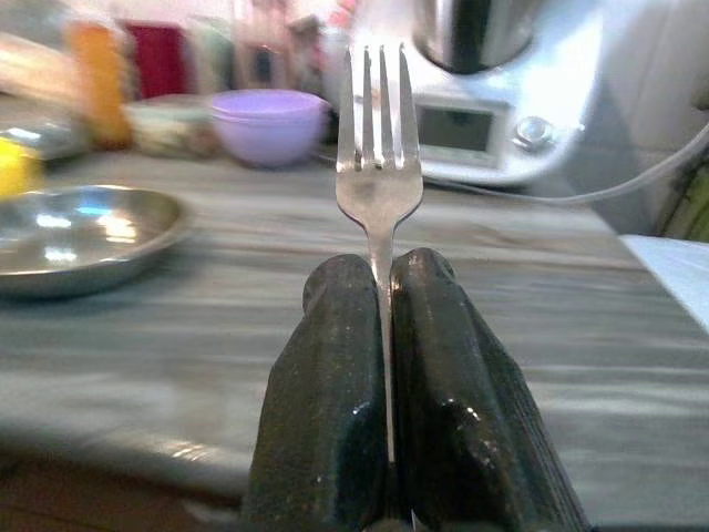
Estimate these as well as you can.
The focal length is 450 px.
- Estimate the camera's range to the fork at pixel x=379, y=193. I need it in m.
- About 0.121m.
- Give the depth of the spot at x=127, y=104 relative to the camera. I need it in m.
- About 0.600m.
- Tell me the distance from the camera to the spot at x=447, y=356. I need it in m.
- About 0.063m.
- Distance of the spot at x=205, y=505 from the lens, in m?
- About 0.191m.
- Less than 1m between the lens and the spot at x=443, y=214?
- Yes.
